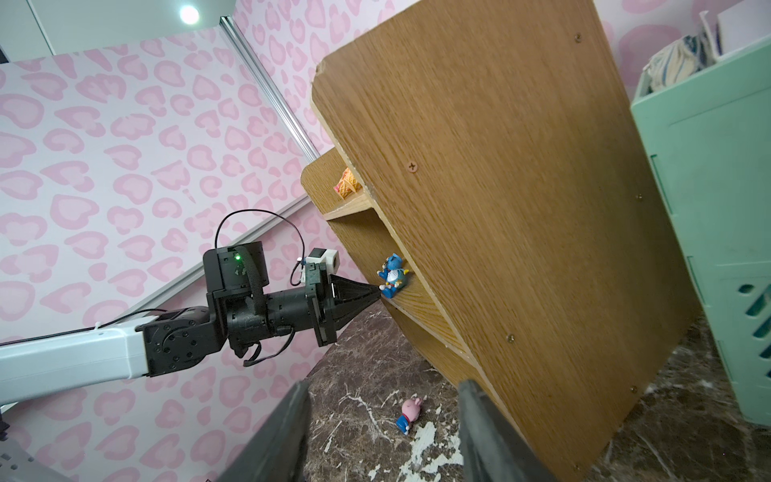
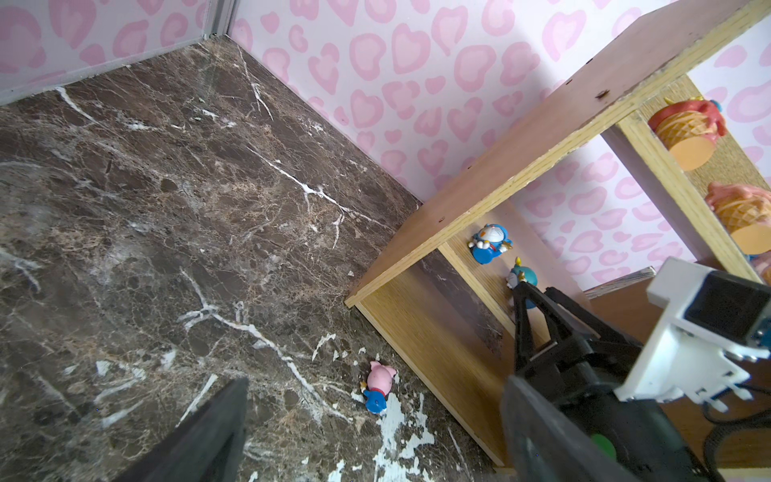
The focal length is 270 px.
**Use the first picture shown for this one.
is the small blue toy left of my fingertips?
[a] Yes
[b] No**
b

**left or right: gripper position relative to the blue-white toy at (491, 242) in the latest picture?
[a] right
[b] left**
b

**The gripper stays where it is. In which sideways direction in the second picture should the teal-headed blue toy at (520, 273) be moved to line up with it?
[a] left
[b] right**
a

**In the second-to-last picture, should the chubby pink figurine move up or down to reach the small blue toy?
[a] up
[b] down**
a

